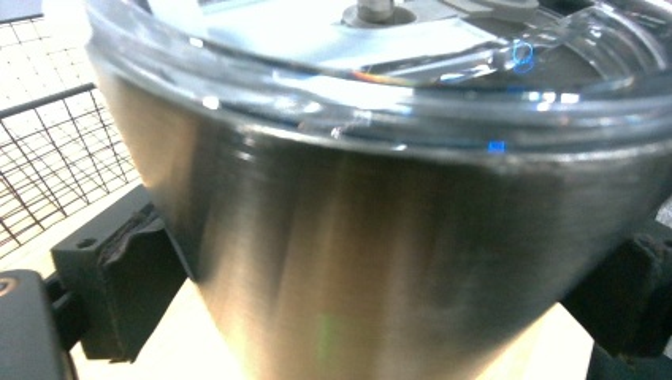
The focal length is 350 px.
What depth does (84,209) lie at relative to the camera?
229mm

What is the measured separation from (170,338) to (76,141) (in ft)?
0.663

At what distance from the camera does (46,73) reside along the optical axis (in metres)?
0.356

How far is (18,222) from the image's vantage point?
0.721 ft

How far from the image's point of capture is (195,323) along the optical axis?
178 millimetres

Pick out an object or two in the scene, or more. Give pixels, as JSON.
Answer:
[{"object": "tumbler", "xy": [381, 238]}]

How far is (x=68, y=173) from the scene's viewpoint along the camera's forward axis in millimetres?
254

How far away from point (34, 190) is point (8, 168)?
4.0 centimetres

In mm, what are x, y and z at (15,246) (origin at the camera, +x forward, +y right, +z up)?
(208, -196, -34)

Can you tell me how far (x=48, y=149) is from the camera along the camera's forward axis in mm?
272

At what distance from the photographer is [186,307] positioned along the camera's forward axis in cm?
18.3

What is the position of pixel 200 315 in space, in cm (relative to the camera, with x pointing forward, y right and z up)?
(18.1, -7.2, -6.6)

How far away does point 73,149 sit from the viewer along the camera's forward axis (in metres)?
0.273

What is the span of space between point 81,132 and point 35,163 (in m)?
0.041

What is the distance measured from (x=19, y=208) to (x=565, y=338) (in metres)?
0.337
